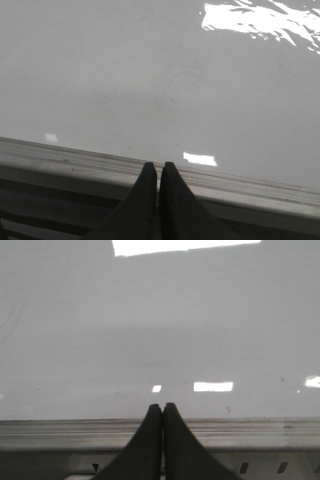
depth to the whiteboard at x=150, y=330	17 centimetres
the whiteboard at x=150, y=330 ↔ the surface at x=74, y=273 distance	7 centimetres
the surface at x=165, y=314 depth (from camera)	17 centimetres
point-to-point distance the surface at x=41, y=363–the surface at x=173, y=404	11 centimetres
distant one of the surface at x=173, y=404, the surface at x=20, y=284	the surface at x=20, y=284
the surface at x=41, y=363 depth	17 centimetres
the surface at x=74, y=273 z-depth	17 centimetres
